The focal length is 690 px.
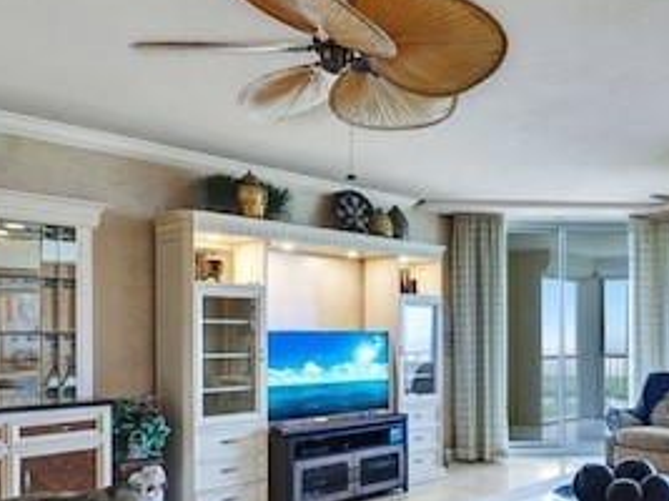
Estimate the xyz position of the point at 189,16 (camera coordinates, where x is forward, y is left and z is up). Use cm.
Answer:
(297, 51, 87)

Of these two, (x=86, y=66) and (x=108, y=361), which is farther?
(x=108, y=361)

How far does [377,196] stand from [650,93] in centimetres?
305

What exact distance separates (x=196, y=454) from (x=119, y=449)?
45 cm

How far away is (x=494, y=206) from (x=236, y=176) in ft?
8.07

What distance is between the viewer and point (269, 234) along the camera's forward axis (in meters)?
5.11

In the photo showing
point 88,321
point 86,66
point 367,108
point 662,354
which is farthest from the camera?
point 662,354

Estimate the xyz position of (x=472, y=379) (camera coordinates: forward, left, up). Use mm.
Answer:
(6589, -1357, -1266)

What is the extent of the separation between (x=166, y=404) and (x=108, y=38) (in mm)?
2457

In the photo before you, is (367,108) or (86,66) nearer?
(367,108)

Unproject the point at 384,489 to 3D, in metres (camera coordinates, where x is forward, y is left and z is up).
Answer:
(5.31, -0.40, -1.88)

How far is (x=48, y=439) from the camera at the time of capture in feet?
13.5

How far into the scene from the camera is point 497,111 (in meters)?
3.89

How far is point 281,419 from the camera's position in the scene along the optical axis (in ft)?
16.8

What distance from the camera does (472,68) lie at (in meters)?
2.16

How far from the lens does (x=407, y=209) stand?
21.5 ft

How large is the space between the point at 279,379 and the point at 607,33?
3.34m

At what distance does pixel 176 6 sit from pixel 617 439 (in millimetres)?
4457

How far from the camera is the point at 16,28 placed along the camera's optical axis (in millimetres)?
3248

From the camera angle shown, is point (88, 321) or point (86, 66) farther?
point (88, 321)

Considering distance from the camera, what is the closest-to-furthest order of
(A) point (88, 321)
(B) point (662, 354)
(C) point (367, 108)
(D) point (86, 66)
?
(C) point (367, 108) < (D) point (86, 66) < (A) point (88, 321) < (B) point (662, 354)

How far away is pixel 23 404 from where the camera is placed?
4.27 meters

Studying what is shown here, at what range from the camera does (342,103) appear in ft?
9.03
